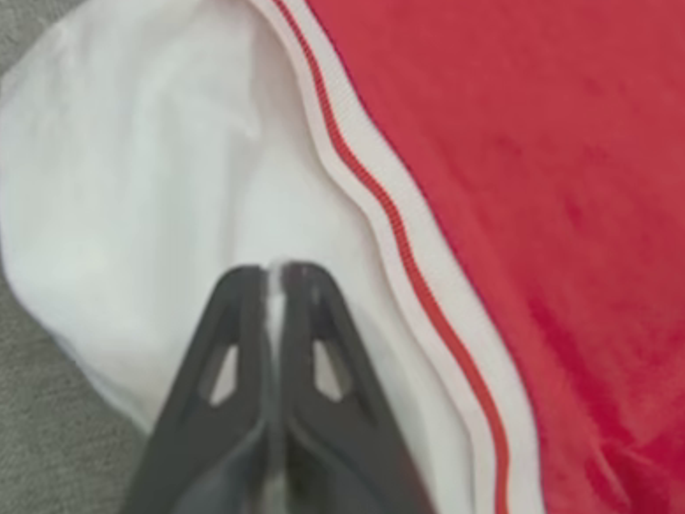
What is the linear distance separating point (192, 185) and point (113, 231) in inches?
0.69

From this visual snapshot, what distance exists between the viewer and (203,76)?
16.8cm

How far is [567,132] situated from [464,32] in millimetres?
34

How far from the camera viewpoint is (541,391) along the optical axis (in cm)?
18.1

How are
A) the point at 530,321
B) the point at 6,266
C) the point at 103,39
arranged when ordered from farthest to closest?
the point at 530,321
the point at 103,39
the point at 6,266

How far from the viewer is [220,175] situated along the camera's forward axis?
160mm

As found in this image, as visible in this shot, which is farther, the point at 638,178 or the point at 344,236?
the point at 638,178

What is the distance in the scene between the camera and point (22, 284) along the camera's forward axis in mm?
139

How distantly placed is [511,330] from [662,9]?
0.353 ft

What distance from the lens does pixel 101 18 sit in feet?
0.532

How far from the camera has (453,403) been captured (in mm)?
169

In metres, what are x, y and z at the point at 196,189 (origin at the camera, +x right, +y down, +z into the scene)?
(-0.027, -0.013, 0.157)

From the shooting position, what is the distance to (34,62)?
155 mm

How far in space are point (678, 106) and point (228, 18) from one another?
0.387 ft

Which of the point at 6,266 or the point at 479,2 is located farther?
the point at 479,2

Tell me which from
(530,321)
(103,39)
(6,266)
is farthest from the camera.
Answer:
(530,321)

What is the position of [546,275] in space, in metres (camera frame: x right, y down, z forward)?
(0.044, 0.004, 0.192)

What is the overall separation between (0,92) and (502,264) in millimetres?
108

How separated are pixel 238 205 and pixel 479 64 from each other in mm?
76

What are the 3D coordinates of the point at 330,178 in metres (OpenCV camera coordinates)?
(-0.003, -0.016, 0.173)

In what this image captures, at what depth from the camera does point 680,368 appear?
0.197 m

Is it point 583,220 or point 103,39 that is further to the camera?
point 583,220

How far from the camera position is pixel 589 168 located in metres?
0.206
